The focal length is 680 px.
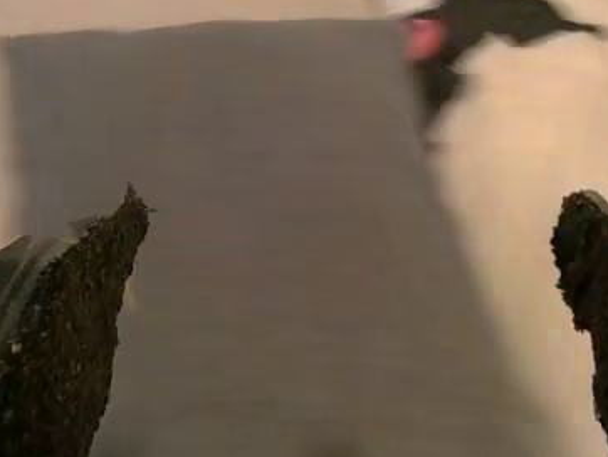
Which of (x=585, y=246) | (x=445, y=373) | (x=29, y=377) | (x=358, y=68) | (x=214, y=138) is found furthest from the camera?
(x=358, y=68)

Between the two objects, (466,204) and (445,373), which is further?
(466,204)

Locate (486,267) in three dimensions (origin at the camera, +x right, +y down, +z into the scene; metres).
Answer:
(0.101, 0.021, 0.383)

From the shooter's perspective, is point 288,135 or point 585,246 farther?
point 288,135

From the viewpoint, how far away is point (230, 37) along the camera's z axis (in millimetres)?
406

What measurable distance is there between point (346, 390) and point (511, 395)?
0.070m

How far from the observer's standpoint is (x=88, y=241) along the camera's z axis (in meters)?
0.087

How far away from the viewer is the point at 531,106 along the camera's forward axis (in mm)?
456

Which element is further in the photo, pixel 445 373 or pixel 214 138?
pixel 214 138

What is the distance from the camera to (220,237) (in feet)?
1.013

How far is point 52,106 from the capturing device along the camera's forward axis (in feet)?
1.265

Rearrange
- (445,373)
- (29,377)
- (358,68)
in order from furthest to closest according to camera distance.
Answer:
1. (358,68)
2. (445,373)
3. (29,377)

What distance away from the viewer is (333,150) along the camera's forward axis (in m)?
0.352

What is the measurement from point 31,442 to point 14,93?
0.390 meters

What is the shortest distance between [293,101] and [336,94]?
26mm

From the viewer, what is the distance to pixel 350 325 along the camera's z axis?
29.0cm

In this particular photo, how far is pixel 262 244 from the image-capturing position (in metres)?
0.309

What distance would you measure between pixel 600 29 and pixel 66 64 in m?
0.392

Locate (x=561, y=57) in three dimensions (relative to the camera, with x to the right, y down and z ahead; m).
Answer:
(0.187, -0.124, 0.490)

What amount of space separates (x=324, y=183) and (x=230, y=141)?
0.054m

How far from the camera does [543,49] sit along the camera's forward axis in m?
0.495

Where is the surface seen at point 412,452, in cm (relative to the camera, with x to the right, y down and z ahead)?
(4.0, 8.3, 26.2)

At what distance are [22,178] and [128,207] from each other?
0.279m
